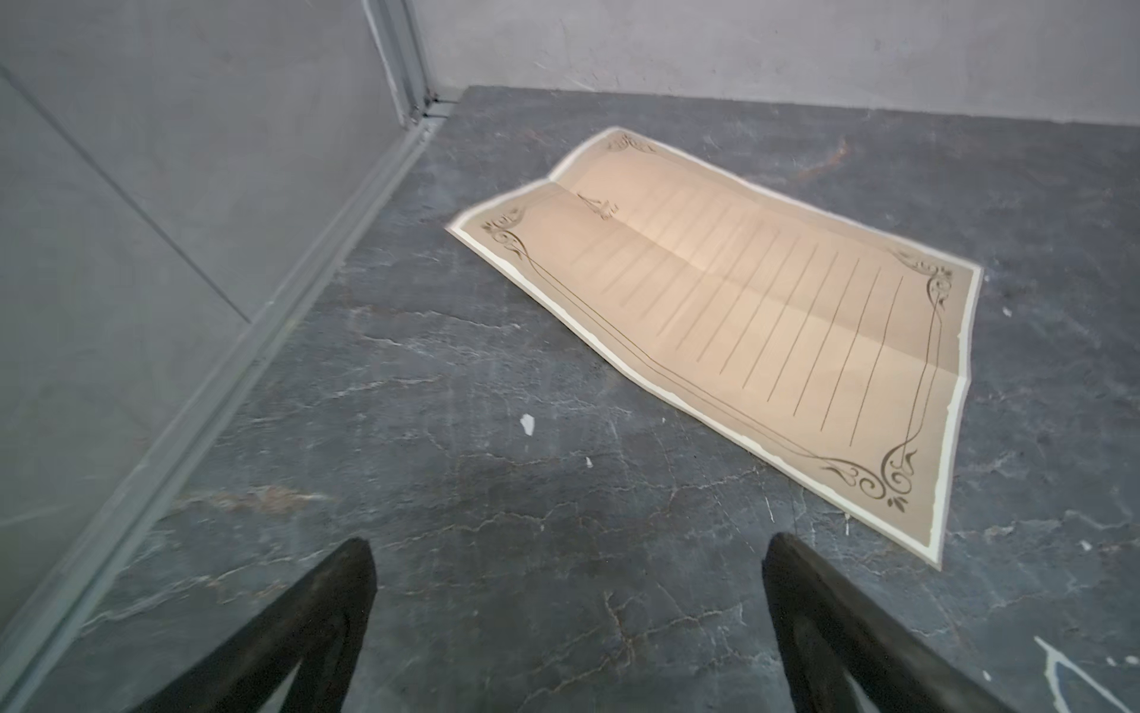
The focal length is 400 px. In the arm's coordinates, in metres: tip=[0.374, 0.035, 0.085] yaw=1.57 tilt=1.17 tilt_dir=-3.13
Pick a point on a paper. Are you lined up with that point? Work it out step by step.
Paper: at (793, 322)
Going straight down, the gripper lands at: (573, 615)
Gap right in the image ~ 0.124 m
Gap up in the image ~ 0.124 m
Image right, in the arm's axes = (cos(yaw), sin(yaw)) = (cos(1.57), sin(1.57)) = (0.001, 1.000)
Image up, in the arm's axes = (-sin(yaw), cos(yaw)) = (-1.000, 0.001)
Move = gap right * image right + gap up * image up = 0.124 * (0.001, 1.000) + 0.124 * (-1.000, 0.001) = (-0.124, 0.124) m
Goal = tip + move = (0.374, 0.035) + (-0.124, 0.124) = (0.250, 0.159) m
Length of the move = sqrt((-0.124)**2 + 0.124**2) = 0.175 m
Lined up (within 0.02 m)? 0.175 >= 0.02, so no
